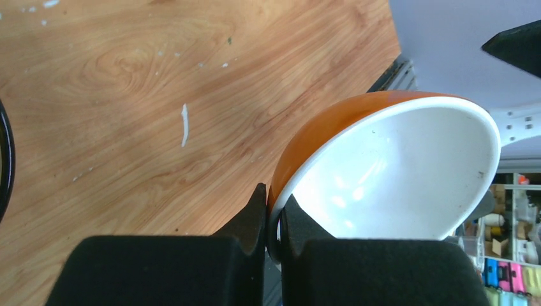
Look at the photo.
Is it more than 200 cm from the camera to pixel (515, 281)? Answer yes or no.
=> yes
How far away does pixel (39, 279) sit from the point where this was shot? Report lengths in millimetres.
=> 151
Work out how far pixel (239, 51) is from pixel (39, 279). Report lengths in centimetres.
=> 22.5
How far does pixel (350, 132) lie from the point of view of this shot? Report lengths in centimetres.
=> 9.6
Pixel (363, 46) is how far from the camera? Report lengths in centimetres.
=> 46.5
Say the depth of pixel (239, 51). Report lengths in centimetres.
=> 26.4
